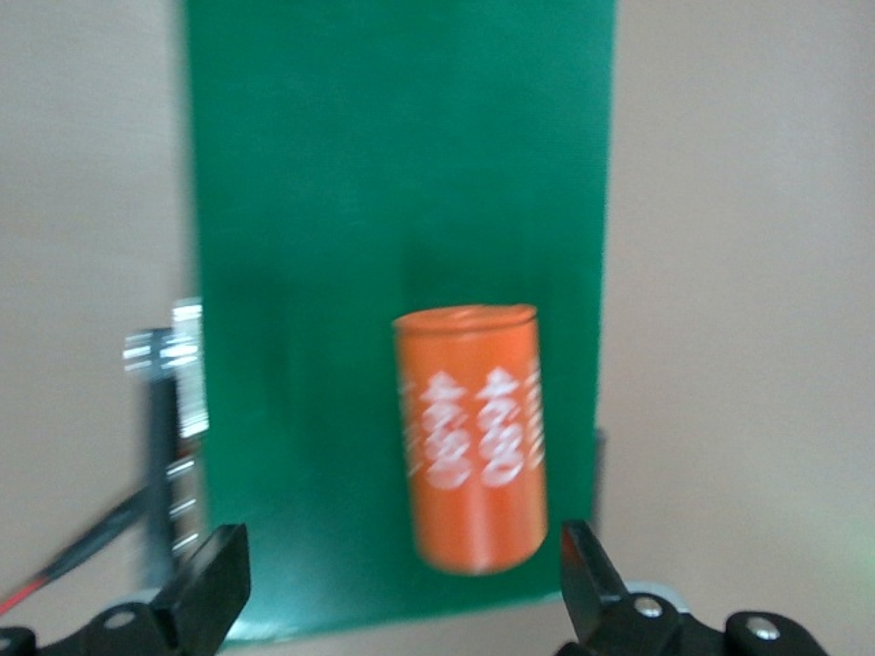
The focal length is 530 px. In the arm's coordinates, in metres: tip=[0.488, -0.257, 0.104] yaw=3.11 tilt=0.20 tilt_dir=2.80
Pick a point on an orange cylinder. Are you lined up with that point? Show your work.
Orange cylinder: at (469, 369)
Spot straight below the gripper: (396, 486)
Error right in the image ≈ 0.020 m
Error up in the image ≈ 0.051 m
Image right, in the arm's axes = (cos(yaw), sin(yaw)) = (cos(3.11), sin(3.11)) = (-1.000, 0.032)
Image up, in the arm's axes = (-sin(yaw), cos(yaw)) = (-0.032, -1.000)
Move = error right × image right + error up × image up = 0.020 × (-1.000, 0.032) + 0.051 × (-0.032, -1.000) = (-0.022, -0.050) m
Goal = tip + move = (0.488, -0.257) + (-0.022, -0.050) = (0.466, -0.307) m
Length of the move = √((-0.022)² + (-0.050)²) = 0.055 m
Lined up (within 0.02 m)? 0.055 ≥ 0.02, so no
